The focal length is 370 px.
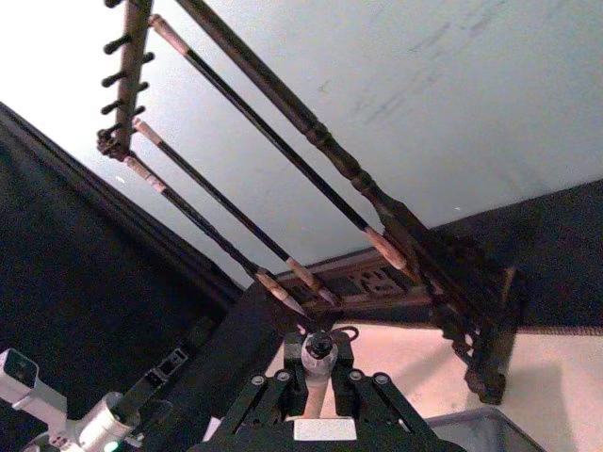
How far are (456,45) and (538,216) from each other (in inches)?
6.64

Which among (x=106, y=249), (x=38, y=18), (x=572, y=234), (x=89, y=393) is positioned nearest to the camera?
(x=572, y=234)

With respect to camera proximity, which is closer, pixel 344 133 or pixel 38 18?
pixel 344 133

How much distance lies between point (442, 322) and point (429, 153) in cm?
21.4

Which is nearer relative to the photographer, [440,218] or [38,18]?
[440,218]

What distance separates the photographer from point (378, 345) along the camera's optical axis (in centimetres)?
38.3

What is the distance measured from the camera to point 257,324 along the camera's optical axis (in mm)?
737

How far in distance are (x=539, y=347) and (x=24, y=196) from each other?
1.159 metres

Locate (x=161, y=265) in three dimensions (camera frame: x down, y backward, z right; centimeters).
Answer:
(11.4, -108.6, -40.4)

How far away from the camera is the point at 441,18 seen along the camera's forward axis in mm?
289

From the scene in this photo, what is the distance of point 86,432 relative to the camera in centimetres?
44.5

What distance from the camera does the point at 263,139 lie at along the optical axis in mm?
530

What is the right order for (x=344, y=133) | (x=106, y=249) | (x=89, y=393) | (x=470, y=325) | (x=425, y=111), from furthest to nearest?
(x=106, y=249) > (x=89, y=393) > (x=344, y=133) > (x=425, y=111) > (x=470, y=325)

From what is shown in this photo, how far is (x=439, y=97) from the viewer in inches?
13.38

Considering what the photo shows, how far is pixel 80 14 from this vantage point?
54.0 centimetres

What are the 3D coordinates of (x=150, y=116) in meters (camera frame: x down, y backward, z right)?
(-0.196, -0.657, -0.265)

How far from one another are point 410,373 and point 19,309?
96.0 cm

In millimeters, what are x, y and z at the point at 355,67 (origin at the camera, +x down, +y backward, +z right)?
(-157, -364, 55)

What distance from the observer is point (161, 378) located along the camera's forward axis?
445mm

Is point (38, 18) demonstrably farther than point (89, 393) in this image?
No

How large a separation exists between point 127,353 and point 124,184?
45.2cm

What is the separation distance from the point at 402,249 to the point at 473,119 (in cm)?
17.1

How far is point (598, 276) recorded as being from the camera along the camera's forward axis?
24.9cm
